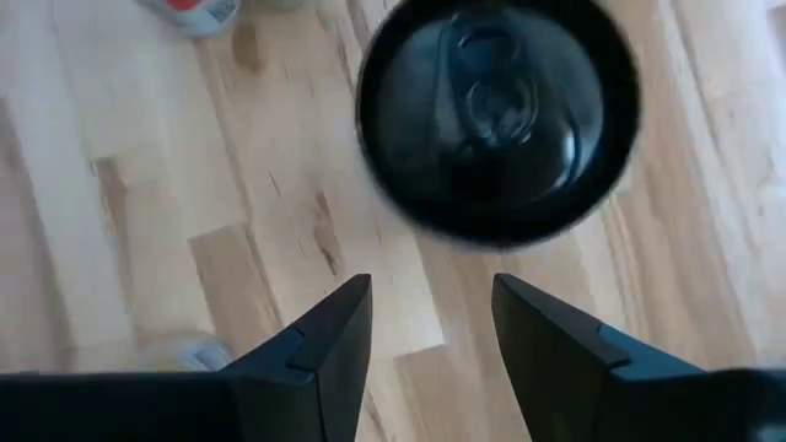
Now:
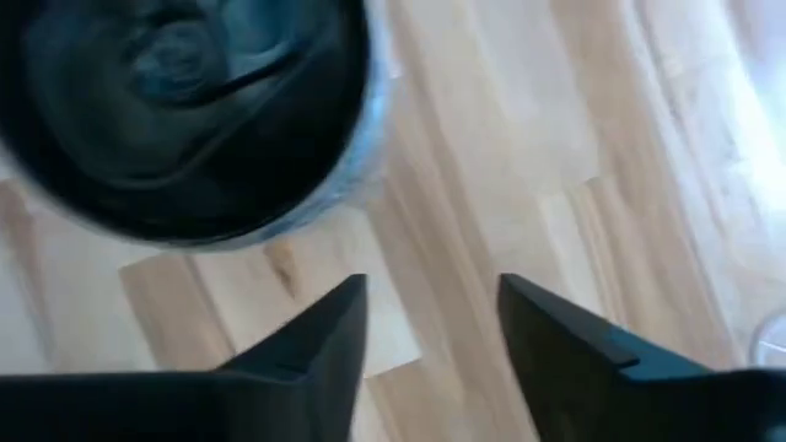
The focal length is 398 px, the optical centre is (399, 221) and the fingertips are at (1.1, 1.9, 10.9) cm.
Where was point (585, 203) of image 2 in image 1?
[615, 214]
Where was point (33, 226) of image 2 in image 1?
[127, 197]
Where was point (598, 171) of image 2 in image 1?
[630, 185]
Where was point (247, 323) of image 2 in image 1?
[293, 296]
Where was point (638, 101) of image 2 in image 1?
[676, 120]
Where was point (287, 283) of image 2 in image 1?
[331, 262]
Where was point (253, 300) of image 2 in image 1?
[299, 275]
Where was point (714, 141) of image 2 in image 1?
[751, 162]
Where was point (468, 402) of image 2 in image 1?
[486, 390]
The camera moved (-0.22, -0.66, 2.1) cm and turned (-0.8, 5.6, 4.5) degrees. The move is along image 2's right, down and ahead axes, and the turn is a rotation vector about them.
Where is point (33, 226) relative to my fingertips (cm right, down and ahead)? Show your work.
In image 1: (127, 197)
Lens distortion: small
Without the rotation = (127, 197) rotated by (0.8, -5.6, -4.5) degrees = (64, 214)
Shift in x = 64 − 33 = 31 px
Pixels from centre = 64 − 399 = -335 px
Depth = (focal length × move right − pixels from centre × move ahead) / shift = (398 × (-0.22) − (-335) × 2.1) / 31 = (-87.56 − (-703.5)) / 31 = 615.94 / 31 = 19.9 cm
Right of the camera ≈ -18.6 cm
Down from the camera ≈ 0.3 cm
Offset = (right, down, depth) − fingertips = (-18.6, 0.3, 19.9) − (1.1, 1.9, 10.9) = (-19.7, -1.6, 9.0) cm
Between the fingers? no
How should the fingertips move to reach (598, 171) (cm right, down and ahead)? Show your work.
In image 1: (630, 185)
Lens distortion: small
Without the rotation = (630, 185) rotated by (0.8, -5.6, -4.5) degrees = (577, 166)
Shift in x = 577 − 598 = -21 px
Pixels from centre = 577 − 399 = 178 px
Depth = (focal length × move right − pixels from centre × move ahead) / shift = (398 × (-0.22) − 178 × 2.1) / (-21) = (-87.56 − 373.8) / (-21) = -461.36 / (-21) = 22.0 cm
Right of the camera = (x − centre x) × depth / focal length = (598 − 399) × 22.0 / 398 = 11.0 cm
Down from the camera = (y − centre y) × depth / focal length = (171 − 221) × 22.0 / 398 = -2.8 cm
Offset = (right, down, depth) − fingertips = (11.0, -2.8, 22.0) − (1.1, 1.9, 10.9) = (9.9, -4.7, 11.1) cm
Between the fingers? no
